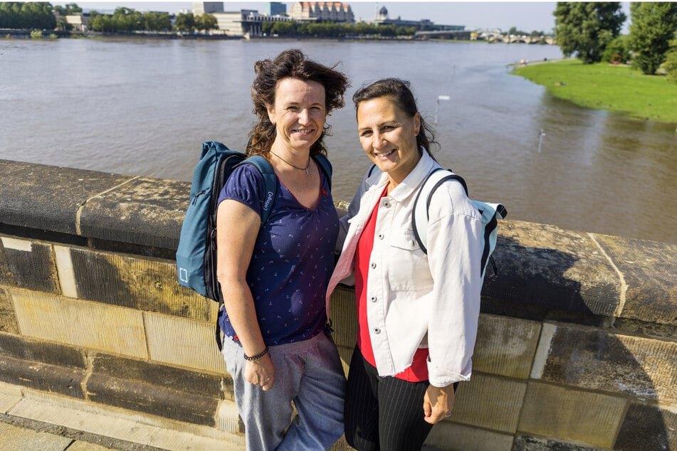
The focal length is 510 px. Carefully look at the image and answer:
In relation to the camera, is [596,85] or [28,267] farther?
[596,85]

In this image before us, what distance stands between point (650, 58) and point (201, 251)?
4583 centimetres

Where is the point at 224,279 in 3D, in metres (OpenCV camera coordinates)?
(-0.35, 0.17, 1.58)

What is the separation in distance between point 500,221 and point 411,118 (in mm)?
816

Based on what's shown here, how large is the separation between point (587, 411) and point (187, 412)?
168cm

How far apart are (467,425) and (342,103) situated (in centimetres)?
140

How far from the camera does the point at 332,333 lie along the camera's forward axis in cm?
212

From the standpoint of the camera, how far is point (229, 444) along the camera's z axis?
234cm

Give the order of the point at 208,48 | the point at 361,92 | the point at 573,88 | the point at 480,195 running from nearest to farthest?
the point at 361,92
the point at 480,195
the point at 573,88
the point at 208,48

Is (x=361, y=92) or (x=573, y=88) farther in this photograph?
(x=573, y=88)

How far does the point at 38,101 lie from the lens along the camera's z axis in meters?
21.1

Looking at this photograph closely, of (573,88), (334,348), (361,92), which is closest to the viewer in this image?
(361,92)

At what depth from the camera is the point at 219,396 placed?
234 cm

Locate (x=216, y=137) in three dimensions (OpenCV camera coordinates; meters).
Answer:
(-3.97, -2.87, 16.73)

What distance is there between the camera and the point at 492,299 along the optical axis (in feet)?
5.94

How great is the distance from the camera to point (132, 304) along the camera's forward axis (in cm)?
222

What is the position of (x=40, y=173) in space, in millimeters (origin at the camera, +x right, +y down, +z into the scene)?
(-1450, -255, 2498)

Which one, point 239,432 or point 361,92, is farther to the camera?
point 239,432

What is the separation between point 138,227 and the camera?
6.64ft

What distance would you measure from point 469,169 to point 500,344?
13.6 meters

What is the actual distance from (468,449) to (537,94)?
33.6 meters

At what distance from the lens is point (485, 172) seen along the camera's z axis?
14.8 metres

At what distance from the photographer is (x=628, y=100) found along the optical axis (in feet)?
90.6
